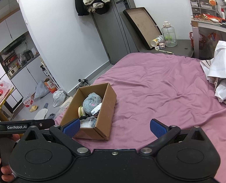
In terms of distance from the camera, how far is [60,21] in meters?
1.088

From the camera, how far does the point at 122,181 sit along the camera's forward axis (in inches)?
1.35

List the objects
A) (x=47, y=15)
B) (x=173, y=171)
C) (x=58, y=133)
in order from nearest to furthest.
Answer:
(x=173, y=171)
(x=58, y=133)
(x=47, y=15)

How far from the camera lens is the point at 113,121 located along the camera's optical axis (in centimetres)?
38.6

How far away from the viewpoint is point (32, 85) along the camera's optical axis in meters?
1.990

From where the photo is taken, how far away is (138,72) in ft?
1.840

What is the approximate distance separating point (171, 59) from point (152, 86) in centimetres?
24.9

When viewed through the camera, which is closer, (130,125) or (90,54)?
(130,125)

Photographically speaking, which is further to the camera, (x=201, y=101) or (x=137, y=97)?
(x=137, y=97)

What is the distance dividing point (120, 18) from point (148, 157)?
4.797 feet

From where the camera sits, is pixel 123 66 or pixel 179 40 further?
pixel 179 40

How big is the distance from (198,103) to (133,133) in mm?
245

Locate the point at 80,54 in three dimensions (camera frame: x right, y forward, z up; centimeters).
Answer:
(-48.1, 148.7, 54.0)

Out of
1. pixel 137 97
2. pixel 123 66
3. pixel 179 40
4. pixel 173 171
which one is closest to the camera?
pixel 173 171

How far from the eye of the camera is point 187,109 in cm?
28.5

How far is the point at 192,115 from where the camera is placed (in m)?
0.255

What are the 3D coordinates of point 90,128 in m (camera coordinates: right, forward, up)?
(-0.061, 0.281, -0.101)

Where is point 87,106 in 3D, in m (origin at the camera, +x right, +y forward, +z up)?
(-0.096, 0.400, -0.056)

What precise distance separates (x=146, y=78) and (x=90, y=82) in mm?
1252

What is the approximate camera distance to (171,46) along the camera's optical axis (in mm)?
768

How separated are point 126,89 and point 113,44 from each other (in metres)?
1.290

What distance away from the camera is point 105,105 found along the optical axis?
1.142ft

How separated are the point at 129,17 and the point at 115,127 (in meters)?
0.834
